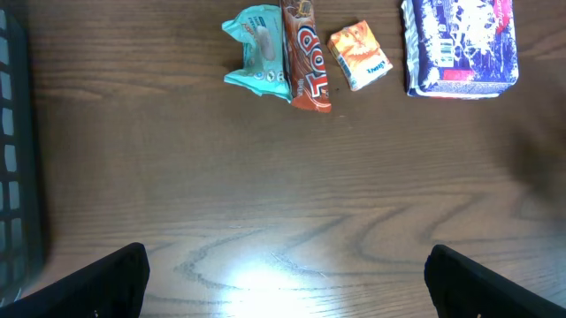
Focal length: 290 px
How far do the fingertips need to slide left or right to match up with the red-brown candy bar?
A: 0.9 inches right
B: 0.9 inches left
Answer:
A
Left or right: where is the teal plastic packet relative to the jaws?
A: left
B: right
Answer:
A
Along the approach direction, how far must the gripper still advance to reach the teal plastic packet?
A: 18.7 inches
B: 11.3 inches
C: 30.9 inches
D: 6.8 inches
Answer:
B
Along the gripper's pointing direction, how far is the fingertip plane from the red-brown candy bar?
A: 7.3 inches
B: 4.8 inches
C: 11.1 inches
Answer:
C
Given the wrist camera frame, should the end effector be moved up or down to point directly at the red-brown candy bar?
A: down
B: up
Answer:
B
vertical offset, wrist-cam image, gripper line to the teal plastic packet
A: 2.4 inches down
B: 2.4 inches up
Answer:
B
